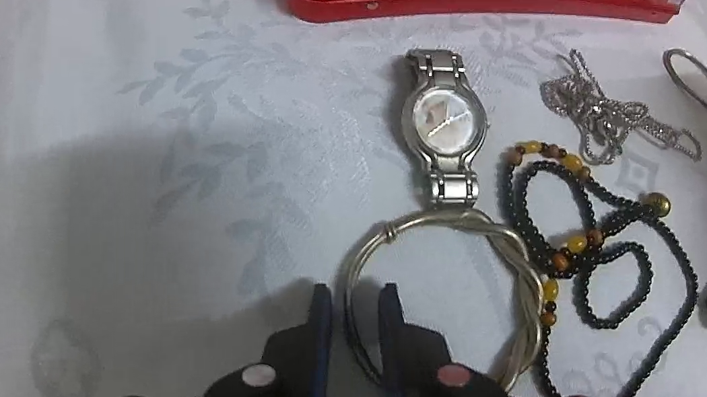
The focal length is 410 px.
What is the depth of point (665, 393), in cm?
11.6
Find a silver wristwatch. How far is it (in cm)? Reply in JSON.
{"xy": [445, 125], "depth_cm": 13.9}
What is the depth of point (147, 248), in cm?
12.5
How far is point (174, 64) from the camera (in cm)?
15.0
